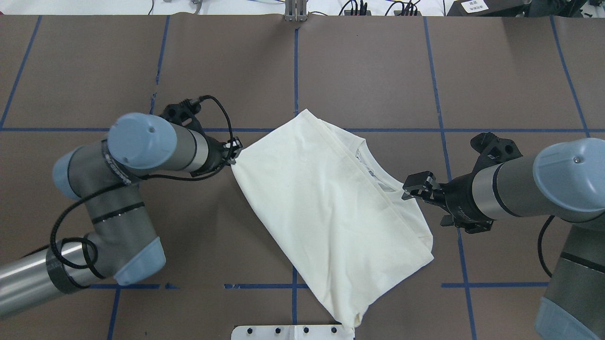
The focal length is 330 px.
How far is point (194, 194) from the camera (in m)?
0.830
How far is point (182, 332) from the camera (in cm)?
71.9
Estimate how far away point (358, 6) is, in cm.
111.9
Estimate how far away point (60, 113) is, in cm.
90.6
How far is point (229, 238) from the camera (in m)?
0.795
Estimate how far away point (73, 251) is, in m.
0.469
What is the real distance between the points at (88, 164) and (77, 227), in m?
0.428
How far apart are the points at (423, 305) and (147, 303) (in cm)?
61.9
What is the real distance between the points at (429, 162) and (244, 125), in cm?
50.4
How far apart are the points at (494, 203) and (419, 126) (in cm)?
50.7
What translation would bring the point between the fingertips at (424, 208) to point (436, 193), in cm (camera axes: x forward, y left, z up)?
-9.7, 1.4, 3.5
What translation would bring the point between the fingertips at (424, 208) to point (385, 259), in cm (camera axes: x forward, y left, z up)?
12.2, 4.5, -13.2
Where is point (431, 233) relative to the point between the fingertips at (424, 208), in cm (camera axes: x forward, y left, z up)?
15.3, -7.4, -8.0
